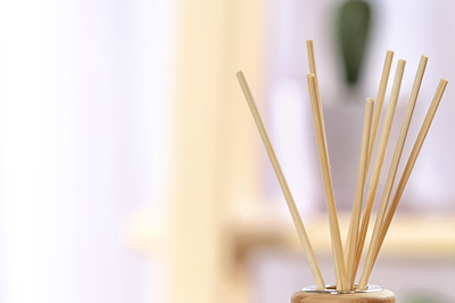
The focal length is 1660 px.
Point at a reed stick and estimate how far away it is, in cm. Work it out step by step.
Pixel: (393, 174)
Opposite edges: (361, 286), (424, 56)
Apparent size = √((424 - 361)² + (286 - 56)²) = 238 px
Actual size ≈ 9.3 cm
Distance from the camera = focal length · actual size / apparent size = 1660 · 9.3 / 238 = 64.9 cm
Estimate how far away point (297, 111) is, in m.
1.54
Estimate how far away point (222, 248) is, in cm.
154.5
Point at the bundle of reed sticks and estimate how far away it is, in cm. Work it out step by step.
Pixel: (367, 173)
Opposite edges: (338, 289), (388, 52)
Apparent size = √((388 - 338)² + (289 - 52)²) = 242 px
Actual size ≈ 9.3 cm
Distance from the camera = focal length · actual size / apparent size = 1660 · 9.3 / 242 = 63.8 cm
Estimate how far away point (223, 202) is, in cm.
152.3
